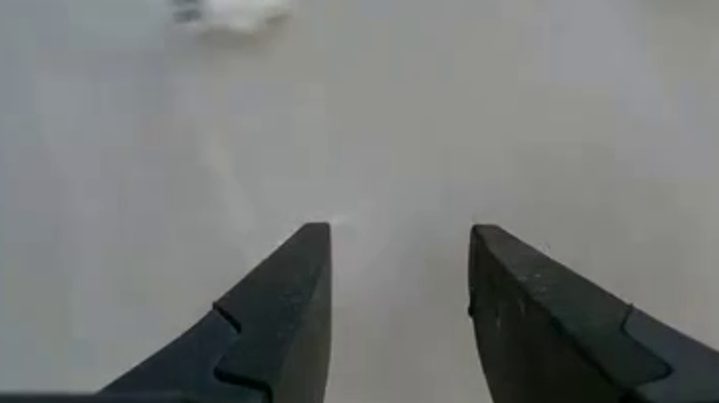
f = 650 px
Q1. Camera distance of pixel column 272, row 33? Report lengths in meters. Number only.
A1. 0.19

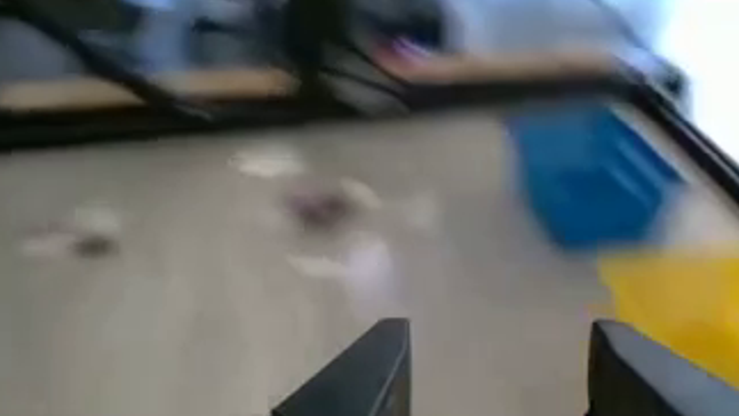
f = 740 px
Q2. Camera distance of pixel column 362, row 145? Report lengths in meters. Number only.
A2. 0.73

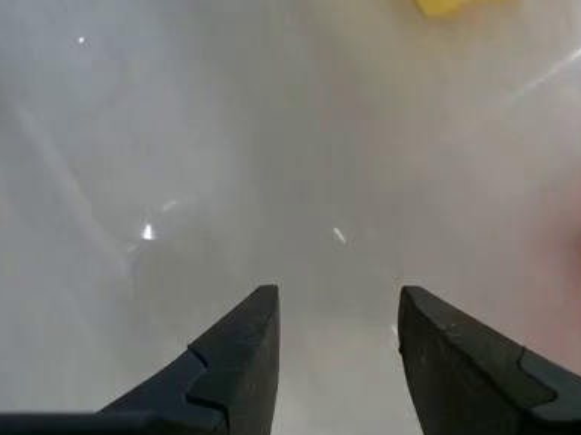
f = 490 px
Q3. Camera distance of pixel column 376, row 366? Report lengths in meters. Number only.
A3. 0.19

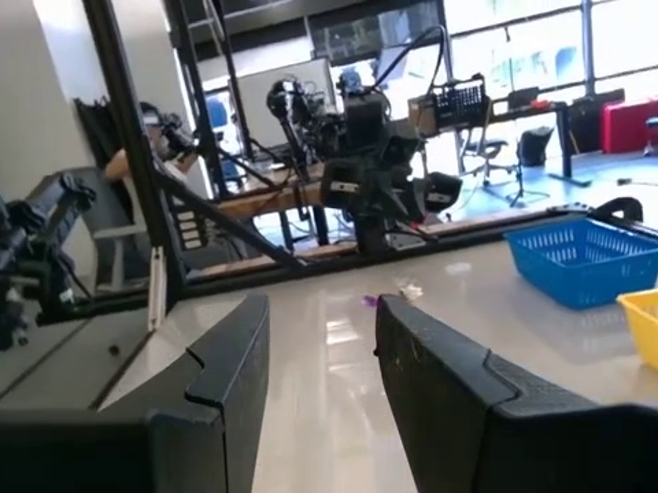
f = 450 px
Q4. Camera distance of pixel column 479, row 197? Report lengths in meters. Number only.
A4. 3.85

